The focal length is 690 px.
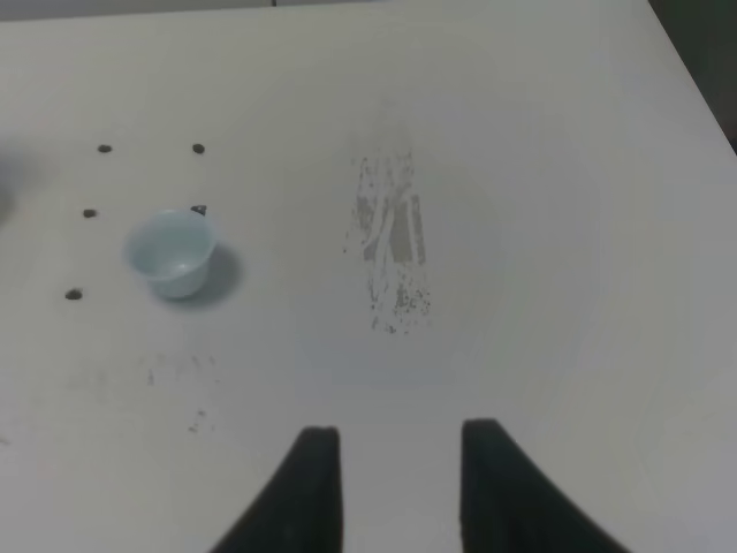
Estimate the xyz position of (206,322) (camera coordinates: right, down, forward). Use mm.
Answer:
(-102, 26, 440)

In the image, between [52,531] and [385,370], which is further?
[385,370]

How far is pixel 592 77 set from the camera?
59.0 centimetres

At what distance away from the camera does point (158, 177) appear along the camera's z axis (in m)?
0.529

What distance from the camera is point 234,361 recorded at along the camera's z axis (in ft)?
1.379

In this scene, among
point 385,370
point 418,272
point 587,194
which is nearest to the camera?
point 385,370

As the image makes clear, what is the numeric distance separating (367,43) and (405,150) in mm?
157

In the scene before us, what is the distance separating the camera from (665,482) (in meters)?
0.361

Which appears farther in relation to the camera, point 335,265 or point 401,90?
point 401,90

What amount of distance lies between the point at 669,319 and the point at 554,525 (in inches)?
14.97

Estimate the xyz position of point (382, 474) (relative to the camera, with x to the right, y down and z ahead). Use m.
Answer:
(0.008, 0.103, 0.370)

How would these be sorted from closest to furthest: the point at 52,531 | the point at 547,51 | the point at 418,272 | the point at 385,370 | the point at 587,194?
the point at 52,531 < the point at 385,370 < the point at 418,272 < the point at 587,194 < the point at 547,51

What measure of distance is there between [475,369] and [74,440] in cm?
23.1

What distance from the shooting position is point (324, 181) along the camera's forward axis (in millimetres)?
522

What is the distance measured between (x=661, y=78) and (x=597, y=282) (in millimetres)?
239

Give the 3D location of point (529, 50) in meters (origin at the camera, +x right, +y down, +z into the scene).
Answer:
(0.144, -0.206, 0.623)

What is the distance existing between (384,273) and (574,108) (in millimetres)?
230

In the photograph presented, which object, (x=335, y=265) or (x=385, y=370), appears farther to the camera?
(x=335, y=265)

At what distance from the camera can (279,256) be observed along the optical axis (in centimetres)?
47.4

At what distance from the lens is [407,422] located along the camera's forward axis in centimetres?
38.9

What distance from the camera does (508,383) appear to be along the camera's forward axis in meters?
0.403

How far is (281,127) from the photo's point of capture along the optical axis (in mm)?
565

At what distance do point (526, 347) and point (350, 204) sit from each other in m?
0.168
